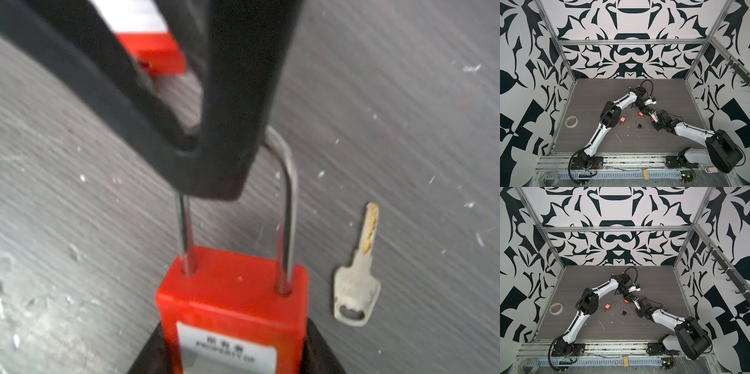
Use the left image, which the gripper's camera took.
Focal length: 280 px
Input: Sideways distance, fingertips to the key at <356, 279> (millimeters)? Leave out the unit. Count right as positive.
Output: 57
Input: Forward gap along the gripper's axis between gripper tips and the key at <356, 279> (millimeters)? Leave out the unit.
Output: 33
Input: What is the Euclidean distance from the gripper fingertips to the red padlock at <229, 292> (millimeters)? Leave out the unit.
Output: 26
